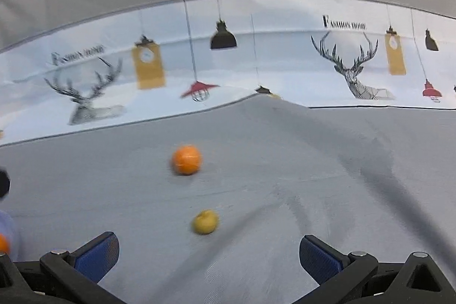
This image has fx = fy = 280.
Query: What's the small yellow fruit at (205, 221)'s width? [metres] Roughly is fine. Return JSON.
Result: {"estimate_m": 0.03}
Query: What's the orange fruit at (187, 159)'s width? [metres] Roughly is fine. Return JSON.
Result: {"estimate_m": 0.04}
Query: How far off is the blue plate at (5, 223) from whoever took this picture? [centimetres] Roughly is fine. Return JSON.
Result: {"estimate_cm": 28}
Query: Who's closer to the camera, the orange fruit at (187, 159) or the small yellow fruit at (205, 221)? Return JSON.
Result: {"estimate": "small yellow fruit"}
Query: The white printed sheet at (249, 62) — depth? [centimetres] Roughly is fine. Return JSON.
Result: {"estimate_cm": 57}
